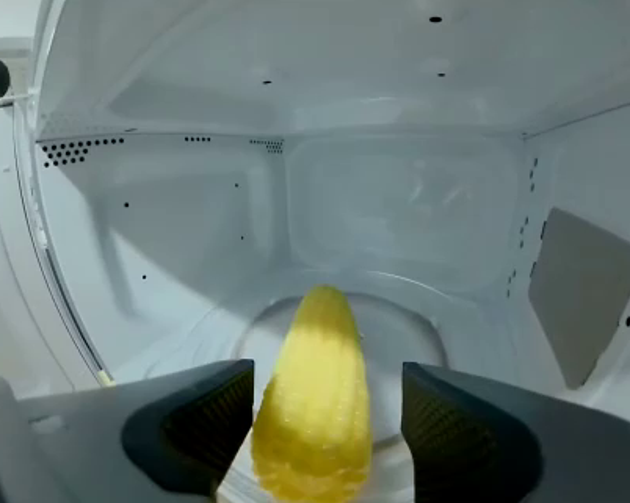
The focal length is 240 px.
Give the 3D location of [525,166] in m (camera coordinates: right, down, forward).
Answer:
(0.195, -0.080, 0.167)

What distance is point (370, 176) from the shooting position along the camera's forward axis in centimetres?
25.8

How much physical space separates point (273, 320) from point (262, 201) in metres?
0.162

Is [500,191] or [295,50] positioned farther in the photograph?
[500,191]

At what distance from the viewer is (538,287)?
0.128 m

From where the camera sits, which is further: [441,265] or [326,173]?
[326,173]

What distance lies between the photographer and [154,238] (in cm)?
20.1

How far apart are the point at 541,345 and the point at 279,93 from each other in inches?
10.48

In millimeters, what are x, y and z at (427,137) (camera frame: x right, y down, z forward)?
(113, -118, 213)

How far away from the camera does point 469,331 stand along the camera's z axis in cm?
18.0

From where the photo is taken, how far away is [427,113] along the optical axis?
0.580 ft

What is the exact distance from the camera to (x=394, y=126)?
213 millimetres

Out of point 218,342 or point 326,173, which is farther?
point 326,173

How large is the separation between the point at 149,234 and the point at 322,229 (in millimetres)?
198

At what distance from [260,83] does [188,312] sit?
0.211 meters

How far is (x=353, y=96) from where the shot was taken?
17.5 centimetres

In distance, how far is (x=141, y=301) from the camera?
185 millimetres
